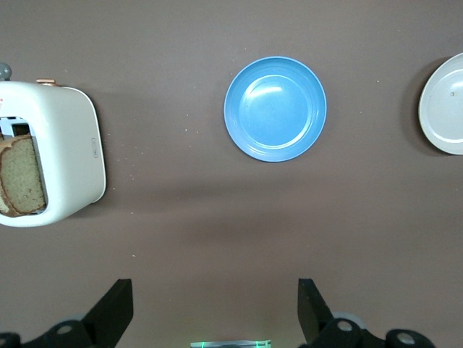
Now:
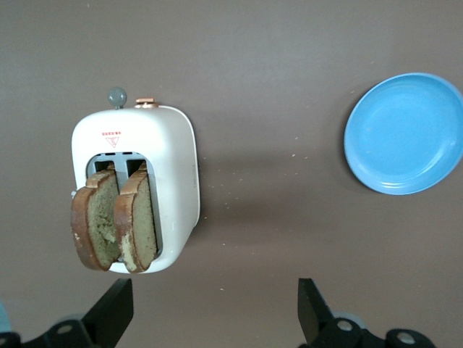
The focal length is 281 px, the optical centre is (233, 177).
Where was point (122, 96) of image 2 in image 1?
[6, 71]
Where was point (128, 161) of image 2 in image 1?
[13, 125]
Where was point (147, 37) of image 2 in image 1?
[50, 27]
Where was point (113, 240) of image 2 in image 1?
out of view
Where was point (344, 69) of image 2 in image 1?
[222, 55]
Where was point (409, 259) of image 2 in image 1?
[296, 220]
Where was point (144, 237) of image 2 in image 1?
[22, 187]
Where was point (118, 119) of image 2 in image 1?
[0, 88]
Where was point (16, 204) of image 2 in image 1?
out of view
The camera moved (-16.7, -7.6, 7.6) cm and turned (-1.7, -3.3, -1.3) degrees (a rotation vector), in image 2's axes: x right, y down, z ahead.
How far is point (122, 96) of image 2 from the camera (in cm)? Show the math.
Match in image 1: (6, 71)
Lens distortion: small
Without the rotation = (6, 71) rotated by (1.7, 3.3, 1.3) degrees = (32, 61)
Disparity in x = 32 - 122 = -90 px
Pixels from centre = 32 - 233 = -201 px
Depth = (focal length * move right - pixels from centre * move ahead) / disparity = (281 * (-16.7) - (-201) * 7.6) / (-90) = (-4692.7 - (-1527.6)) / (-90) = -3165.1 / (-90) = 35.2 cm
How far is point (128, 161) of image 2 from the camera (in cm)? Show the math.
Match in image 1: (13, 125)
Lens distortion: small
Without the rotation = (13, 125) rotated by (1.7, 3.3, 1.3) degrees = (38, 114)
Disparity in x = 38 - 128 = -90 px
Pixels from centre = 38 - 233 = -195 px
Depth = (focal length * move right - pixels from centre * move ahead) / disparity = (281 * (-16.7) - (-195) * 7.6) / (-90) = (-4692.7 - (-1482)) / (-90) = -3210.7 / (-90) = 35.7 cm
